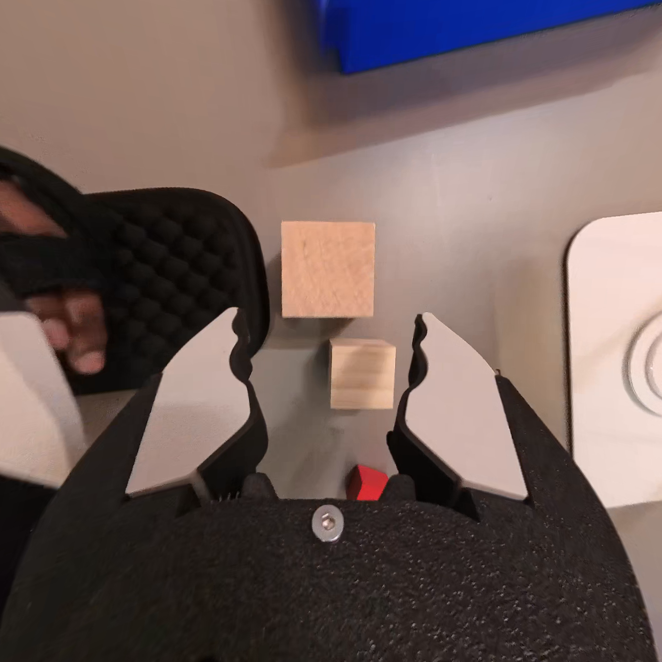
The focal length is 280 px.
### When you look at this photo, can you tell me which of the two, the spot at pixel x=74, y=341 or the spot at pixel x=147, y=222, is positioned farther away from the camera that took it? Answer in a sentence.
When the spot at pixel x=74, y=341 and the spot at pixel x=147, y=222 are compared by camera distance, the farther is the spot at pixel x=147, y=222.

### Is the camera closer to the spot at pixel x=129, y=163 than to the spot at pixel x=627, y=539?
yes

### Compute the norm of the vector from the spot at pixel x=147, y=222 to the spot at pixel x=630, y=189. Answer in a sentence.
Measured point to point, the spot at pixel x=147, y=222 and the spot at pixel x=630, y=189 are 0.339 meters apart.

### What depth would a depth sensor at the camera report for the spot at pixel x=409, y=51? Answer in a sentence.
The spot at pixel x=409, y=51 lies at roughly 0.179 meters from the camera.

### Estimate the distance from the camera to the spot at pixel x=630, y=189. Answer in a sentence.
The depth of the spot at pixel x=630, y=189 is 0.205 meters.

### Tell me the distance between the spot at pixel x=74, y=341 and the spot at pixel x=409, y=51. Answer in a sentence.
The straight-line distance between the spot at pixel x=74, y=341 and the spot at pixel x=409, y=51 is 0.249 meters.

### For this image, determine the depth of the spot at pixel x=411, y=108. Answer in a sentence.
Along the camera's viewing axis, the spot at pixel x=411, y=108 is 0.192 meters out.

